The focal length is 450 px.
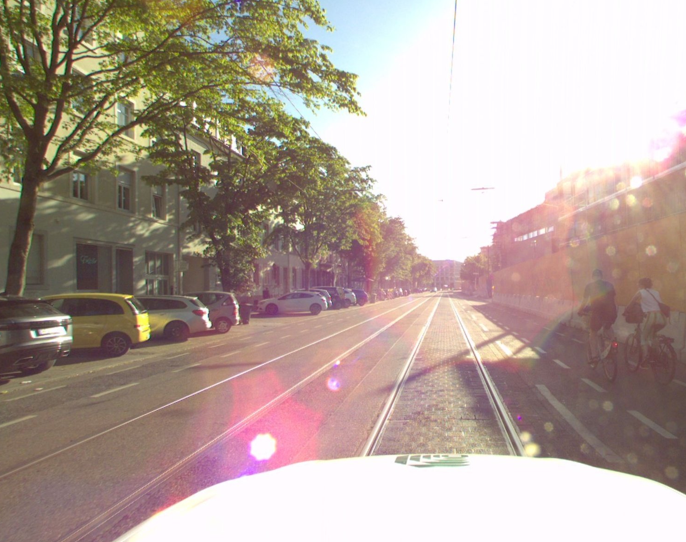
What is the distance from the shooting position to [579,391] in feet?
20.0

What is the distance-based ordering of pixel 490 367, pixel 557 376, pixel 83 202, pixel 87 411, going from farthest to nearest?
pixel 83 202
pixel 490 367
pixel 557 376
pixel 87 411

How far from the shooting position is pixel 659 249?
8.99m

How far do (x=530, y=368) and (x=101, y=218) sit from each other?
19.2 meters

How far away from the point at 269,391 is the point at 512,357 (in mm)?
5067

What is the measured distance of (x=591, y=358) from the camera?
7763 millimetres

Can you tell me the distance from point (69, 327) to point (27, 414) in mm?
3676

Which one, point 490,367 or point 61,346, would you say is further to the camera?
point 61,346

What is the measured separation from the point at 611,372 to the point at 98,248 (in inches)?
829

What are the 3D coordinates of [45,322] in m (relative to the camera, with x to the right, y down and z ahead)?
(-5.40, 0.96, 9.58)

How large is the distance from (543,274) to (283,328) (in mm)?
12588

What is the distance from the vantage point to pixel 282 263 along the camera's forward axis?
135 ft

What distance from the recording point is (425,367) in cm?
836

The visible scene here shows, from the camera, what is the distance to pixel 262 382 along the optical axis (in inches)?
304

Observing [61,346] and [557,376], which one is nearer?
[557,376]

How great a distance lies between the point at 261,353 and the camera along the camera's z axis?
11797 millimetres

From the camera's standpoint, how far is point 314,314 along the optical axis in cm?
2942

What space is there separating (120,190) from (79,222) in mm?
3144

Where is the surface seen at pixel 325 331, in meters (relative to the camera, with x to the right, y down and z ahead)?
(-0.50, 2.21, 16.95)

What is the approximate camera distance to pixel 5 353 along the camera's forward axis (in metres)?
9.12

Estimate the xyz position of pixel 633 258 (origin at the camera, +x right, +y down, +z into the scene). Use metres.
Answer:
(7.44, -0.33, 10.35)

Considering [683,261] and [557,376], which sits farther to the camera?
[683,261]

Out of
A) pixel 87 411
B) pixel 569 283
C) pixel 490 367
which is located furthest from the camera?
pixel 569 283
